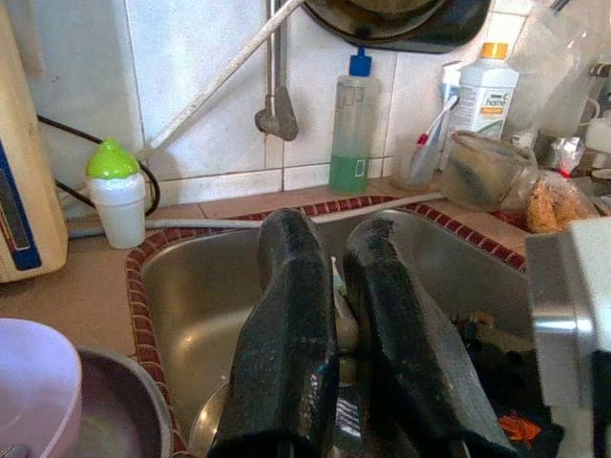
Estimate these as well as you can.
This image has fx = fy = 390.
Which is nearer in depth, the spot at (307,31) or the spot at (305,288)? the spot at (305,288)
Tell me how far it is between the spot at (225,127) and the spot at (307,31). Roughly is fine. 174 millimetres
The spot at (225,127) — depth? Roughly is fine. 520 millimetres
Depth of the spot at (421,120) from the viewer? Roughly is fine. 683 millimetres
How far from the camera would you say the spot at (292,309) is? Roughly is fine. 62 millimetres
